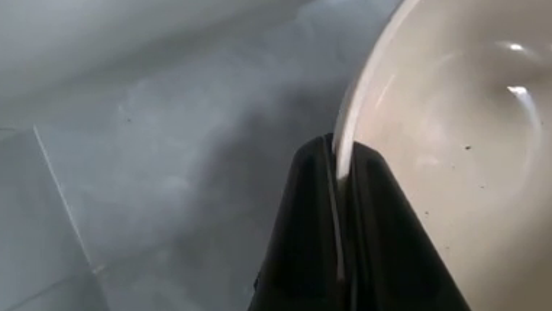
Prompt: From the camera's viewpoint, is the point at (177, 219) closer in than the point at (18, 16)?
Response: no

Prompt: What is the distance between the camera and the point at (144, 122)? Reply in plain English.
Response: The z-distance from the camera to the point at (144, 122) is 732 mm.

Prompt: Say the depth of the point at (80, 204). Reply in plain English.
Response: The camera depth at the point at (80, 204) is 723 mm.

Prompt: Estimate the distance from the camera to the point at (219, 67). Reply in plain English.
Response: The z-distance from the camera to the point at (219, 67) is 739 mm.

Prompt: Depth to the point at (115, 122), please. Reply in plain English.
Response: The z-distance from the camera to the point at (115, 122) is 731 mm.

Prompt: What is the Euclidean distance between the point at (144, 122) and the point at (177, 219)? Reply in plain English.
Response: The distance from the point at (144, 122) to the point at (177, 219) is 155 mm.

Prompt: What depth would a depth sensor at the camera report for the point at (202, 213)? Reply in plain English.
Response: The distance from the camera to the point at (202, 213) is 725 mm.

